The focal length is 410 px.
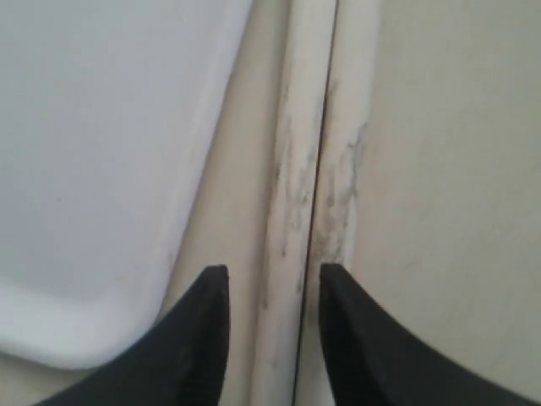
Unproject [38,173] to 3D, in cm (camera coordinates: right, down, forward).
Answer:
(-7.7, -0.3, 14.0)

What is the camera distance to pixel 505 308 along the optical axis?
14.3cm

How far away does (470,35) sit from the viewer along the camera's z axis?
0.440 ft

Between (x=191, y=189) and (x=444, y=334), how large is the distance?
0.327ft

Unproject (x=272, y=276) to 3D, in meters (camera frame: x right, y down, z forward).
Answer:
(0.001, 0.030, 0.135)

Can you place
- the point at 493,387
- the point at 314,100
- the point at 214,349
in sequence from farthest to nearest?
the point at 314,100 → the point at 214,349 → the point at 493,387

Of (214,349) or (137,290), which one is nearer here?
(214,349)

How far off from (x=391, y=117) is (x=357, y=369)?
0.087m

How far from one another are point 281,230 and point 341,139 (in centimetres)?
3.4

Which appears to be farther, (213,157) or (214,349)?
(213,157)

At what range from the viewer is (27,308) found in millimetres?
144

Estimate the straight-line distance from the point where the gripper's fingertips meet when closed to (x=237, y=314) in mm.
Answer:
32

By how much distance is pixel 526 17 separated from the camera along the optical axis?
13.3 cm

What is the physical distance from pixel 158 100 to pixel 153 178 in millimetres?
25

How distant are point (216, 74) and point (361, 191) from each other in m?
0.061

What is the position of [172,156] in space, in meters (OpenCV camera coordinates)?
(-0.032, -0.009, 0.137)

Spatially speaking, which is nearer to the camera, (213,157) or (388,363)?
(388,363)

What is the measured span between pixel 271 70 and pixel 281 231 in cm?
5.3

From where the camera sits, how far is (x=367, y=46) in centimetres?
13.2

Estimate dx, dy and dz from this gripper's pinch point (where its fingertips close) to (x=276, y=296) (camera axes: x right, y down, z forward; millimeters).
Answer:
(1, 5, 16)

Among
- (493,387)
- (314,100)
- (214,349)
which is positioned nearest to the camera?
(493,387)

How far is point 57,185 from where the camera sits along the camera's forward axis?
14.0 cm

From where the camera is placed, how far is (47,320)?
143 millimetres

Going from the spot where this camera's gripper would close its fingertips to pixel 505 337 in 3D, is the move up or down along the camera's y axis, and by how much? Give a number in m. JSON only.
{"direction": "down", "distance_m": 0.021}

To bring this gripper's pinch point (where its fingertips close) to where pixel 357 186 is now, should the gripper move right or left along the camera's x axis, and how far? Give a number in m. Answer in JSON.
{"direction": "right", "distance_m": 0.027}

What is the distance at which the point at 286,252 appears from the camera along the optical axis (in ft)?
0.437

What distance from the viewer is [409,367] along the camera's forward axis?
0.069 metres
